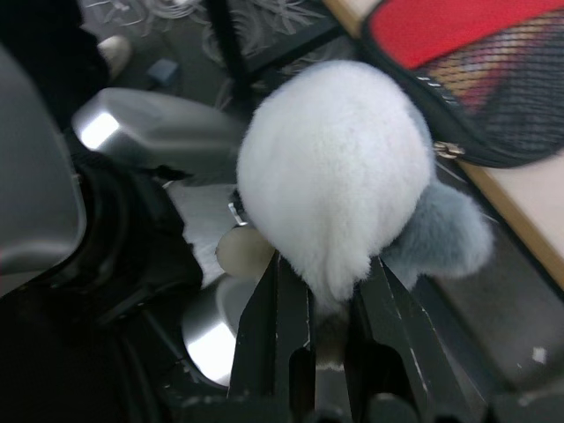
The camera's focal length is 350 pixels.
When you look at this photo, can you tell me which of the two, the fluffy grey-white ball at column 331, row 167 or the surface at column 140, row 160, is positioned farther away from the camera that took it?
The surface at column 140, row 160
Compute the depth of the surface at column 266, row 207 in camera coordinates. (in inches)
Around 2.9 inches
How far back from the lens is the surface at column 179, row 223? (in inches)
Around 11.4 inches
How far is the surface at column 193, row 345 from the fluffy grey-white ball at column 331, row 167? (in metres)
Around 0.240 metres
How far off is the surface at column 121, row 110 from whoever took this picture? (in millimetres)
Around 335 millimetres
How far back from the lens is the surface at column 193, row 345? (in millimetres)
Around 265 millimetres
